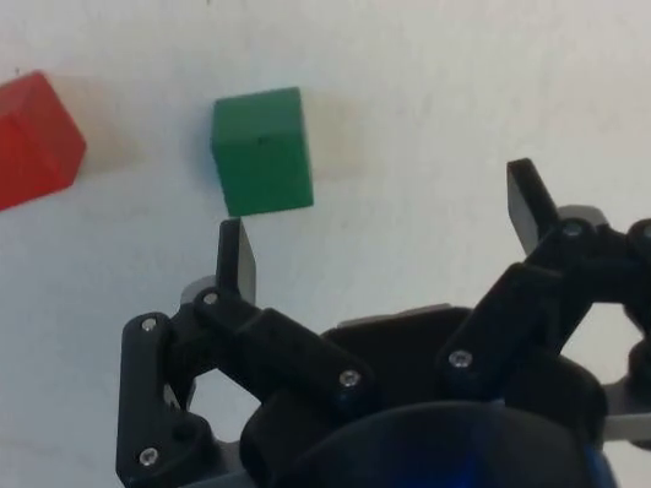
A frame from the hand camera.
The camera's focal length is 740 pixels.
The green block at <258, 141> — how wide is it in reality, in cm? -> Roughly 4.9 cm.
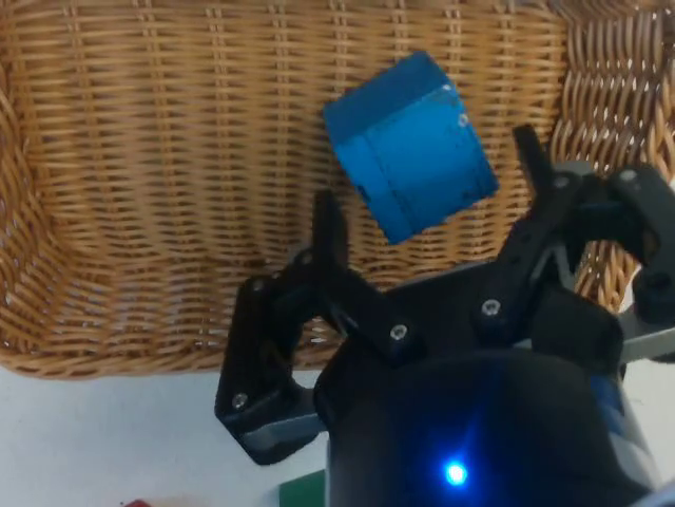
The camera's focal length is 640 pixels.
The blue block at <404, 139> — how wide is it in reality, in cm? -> Roughly 4.8 cm.
